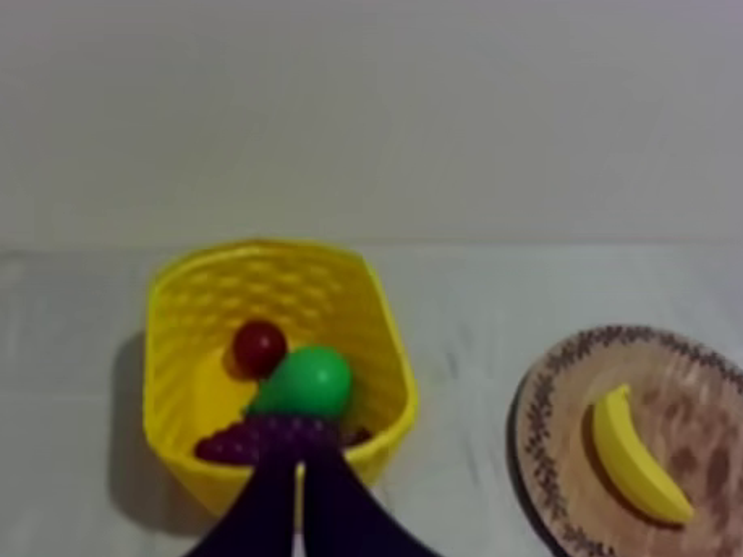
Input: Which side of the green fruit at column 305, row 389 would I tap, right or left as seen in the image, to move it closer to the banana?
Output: left
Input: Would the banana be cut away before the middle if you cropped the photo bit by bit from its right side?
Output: yes
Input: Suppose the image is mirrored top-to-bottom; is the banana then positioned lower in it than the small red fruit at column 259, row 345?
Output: no
